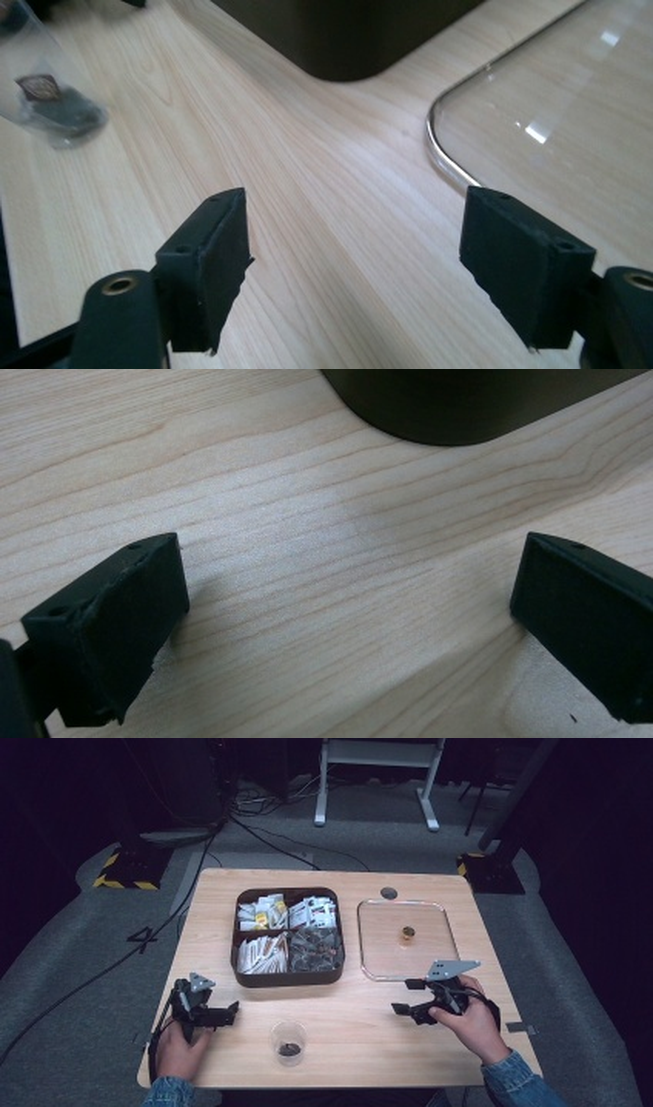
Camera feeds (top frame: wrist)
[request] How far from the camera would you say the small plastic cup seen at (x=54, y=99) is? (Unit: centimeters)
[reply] 22.1 cm
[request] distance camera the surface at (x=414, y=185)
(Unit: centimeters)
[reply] 18.8 cm
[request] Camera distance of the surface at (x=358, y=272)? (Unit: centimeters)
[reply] 16.7 cm
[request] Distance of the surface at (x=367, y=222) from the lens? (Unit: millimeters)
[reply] 180 mm
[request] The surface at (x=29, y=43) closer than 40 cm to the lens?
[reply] yes
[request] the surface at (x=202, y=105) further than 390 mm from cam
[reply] no
